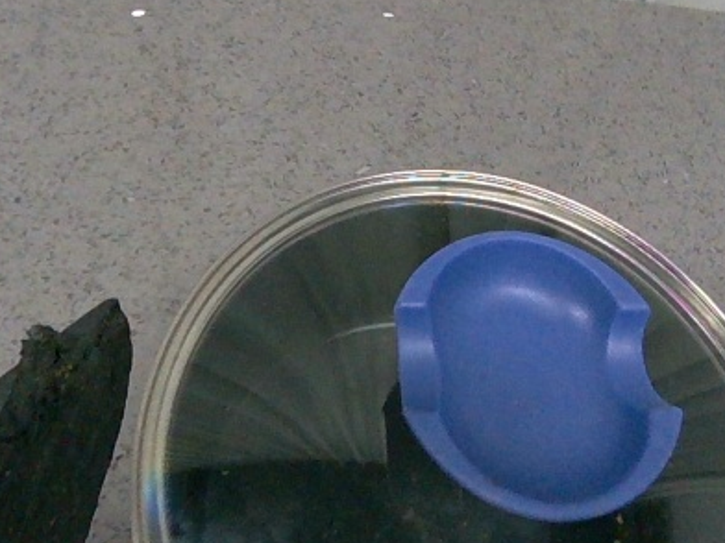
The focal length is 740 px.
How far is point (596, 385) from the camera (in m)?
0.15
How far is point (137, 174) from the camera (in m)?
0.33
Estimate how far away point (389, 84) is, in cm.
38.6
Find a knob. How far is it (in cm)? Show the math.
Position in the image: (529, 379)
Edges: (484, 234), (578, 520)
Span in pixels = √((578 - 484)² + (520 - 234)²) = 301 px
Actual span ≈ 5.8 cm
Depth = focal length · actual span / span in pixels = 740 · 5.8 / 301 = 14.3 cm
